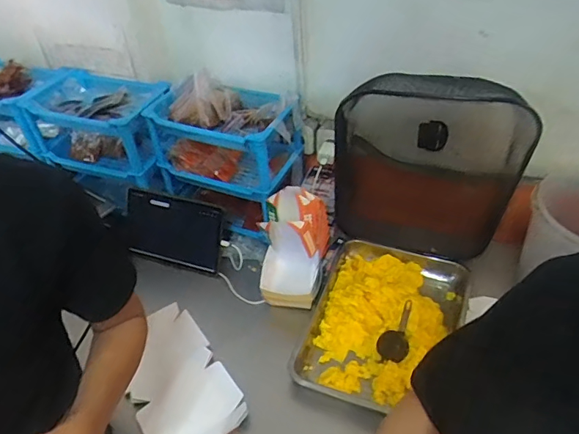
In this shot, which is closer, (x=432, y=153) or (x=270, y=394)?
(x=270, y=394)

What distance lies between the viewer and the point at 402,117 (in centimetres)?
103.1

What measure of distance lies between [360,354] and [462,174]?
19.48 inches

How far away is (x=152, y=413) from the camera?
83.1 centimetres

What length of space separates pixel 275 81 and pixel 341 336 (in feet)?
2.116

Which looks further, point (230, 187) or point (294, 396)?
point (230, 187)

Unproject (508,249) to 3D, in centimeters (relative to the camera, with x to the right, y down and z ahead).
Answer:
(48.8, 7.3, 103.4)

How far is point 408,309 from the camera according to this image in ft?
3.046

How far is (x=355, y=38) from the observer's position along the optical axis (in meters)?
0.931

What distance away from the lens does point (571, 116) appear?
0.911m

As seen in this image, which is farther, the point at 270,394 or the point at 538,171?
the point at 538,171

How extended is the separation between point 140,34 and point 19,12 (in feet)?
1.352

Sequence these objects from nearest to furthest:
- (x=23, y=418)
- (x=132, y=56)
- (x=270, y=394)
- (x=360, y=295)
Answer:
1. (x=23, y=418)
2. (x=270, y=394)
3. (x=360, y=295)
4. (x=132, y=56)

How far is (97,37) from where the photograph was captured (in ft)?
3.619

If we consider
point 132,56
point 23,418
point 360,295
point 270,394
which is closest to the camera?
point 23,418

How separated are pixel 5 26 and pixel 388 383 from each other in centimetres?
136.8

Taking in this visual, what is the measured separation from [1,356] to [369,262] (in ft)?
2.482

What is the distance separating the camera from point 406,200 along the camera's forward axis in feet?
3.929

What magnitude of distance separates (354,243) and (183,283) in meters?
0.410

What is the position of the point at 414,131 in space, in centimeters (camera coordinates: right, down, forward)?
(28.6, -19.6, 106.1)

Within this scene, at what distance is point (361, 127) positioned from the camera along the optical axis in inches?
42.47

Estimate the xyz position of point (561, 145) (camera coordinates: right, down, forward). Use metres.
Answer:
(0.553, -0.145, 0.940)

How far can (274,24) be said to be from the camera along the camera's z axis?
1.000m
